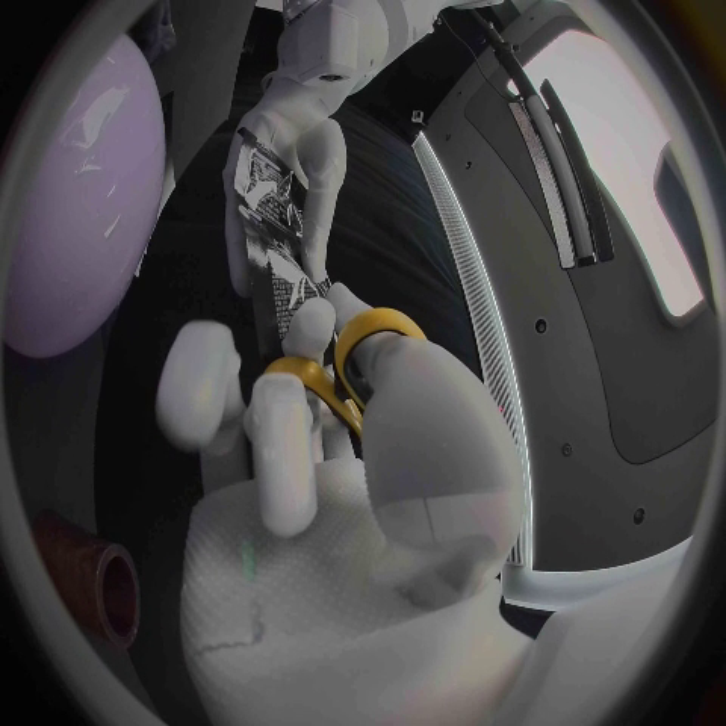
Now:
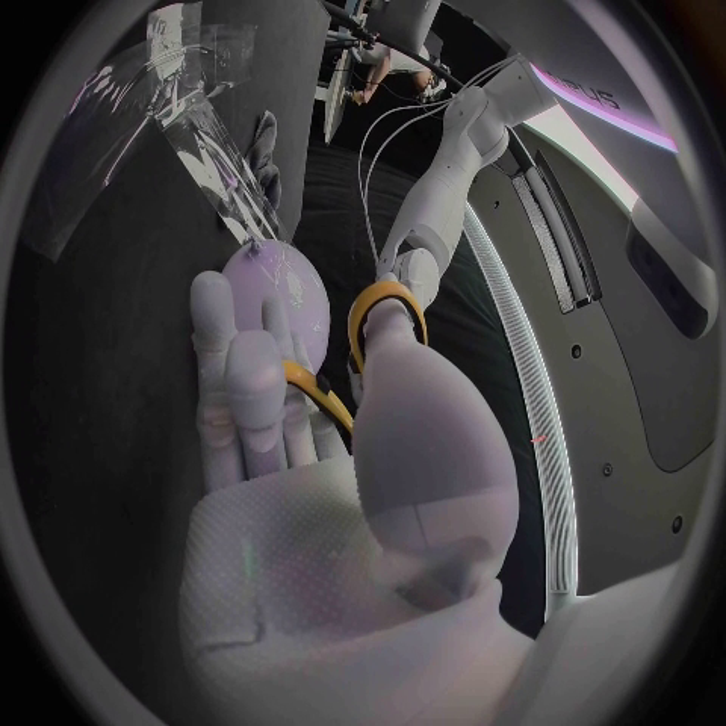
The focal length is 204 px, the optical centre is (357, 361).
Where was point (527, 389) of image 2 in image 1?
[484, 356]
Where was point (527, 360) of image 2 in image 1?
[487, 329]
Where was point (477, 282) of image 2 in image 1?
[439, 240]
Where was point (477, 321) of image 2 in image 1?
[437, 279]
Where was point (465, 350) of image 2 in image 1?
[423, 307]
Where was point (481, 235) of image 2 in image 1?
[448, 194]
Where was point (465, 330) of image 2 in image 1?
[424, 286]
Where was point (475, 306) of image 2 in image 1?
[436, 263]
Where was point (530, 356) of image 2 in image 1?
[491, 324]
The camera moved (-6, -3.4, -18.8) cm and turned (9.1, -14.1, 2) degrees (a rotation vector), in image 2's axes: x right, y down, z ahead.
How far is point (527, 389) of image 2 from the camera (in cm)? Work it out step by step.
Match in image 1: (484, 356)
Lens distortion: too large to triangulate
Depth ≈ 118.9 cm
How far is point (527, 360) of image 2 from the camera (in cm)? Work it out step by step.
Match in image 1: (487, 329)
Lens distortion: too large to triangulate
Depth ≈ 121.2 cm
